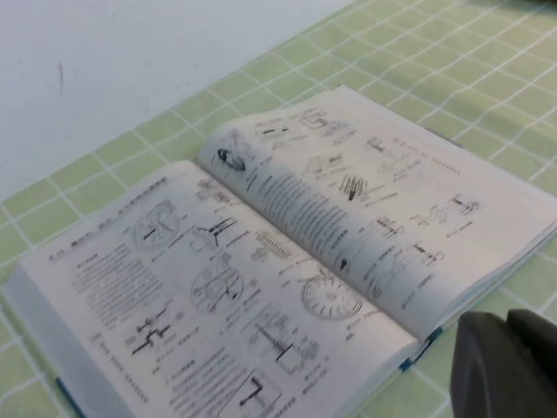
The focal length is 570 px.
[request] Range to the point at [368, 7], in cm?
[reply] 76.8 centimetres
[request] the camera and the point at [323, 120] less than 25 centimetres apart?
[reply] no
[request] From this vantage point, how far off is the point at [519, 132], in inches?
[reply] 21.8 inches
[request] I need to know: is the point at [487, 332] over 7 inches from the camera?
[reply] no
